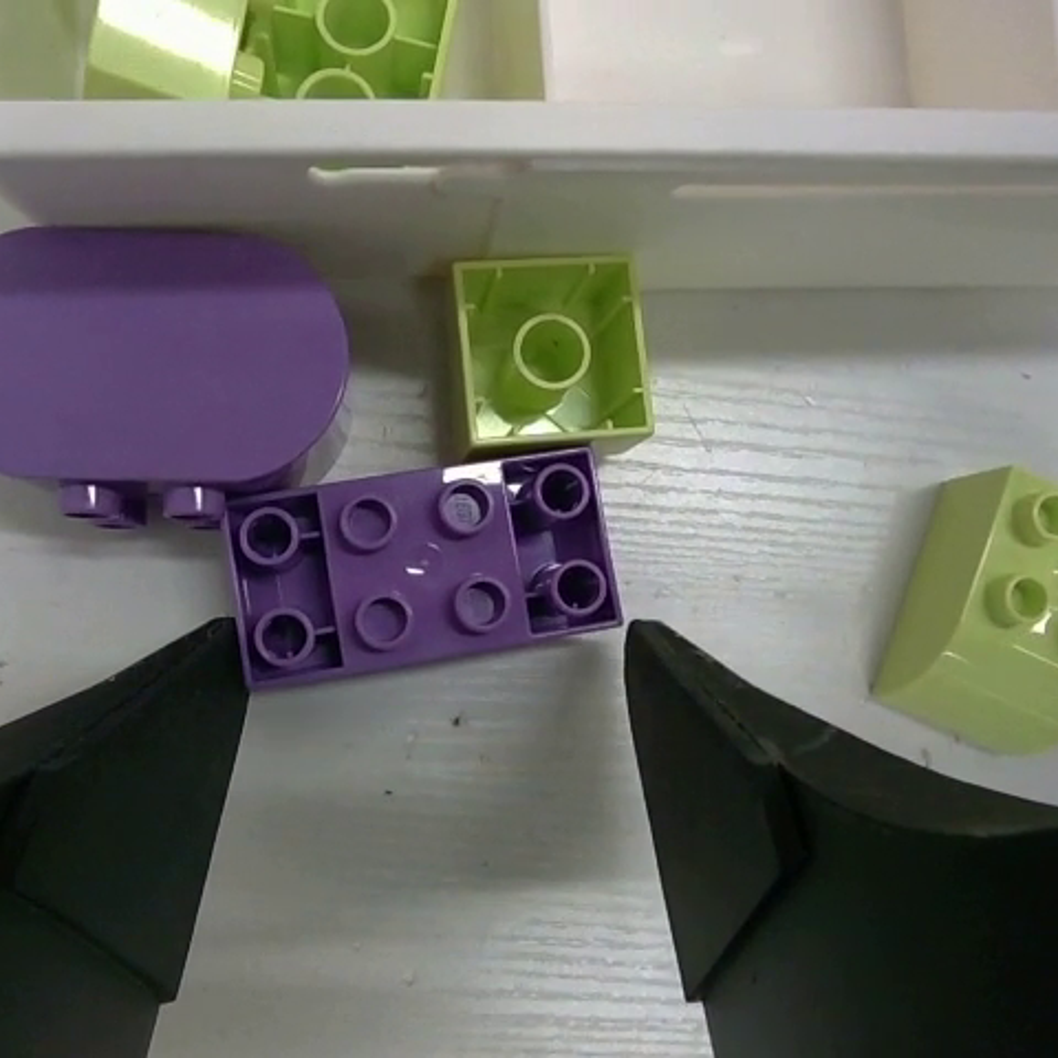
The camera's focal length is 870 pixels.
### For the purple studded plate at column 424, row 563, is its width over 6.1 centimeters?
nope

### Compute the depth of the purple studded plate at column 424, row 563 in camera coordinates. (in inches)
5.6 inches

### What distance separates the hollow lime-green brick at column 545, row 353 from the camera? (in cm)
15.2 centimeters

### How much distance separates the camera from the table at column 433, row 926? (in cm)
15.7 centimeters

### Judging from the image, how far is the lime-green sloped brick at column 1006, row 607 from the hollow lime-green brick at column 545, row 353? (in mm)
93 millimeters

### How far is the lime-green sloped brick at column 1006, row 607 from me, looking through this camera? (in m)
0.151 meters

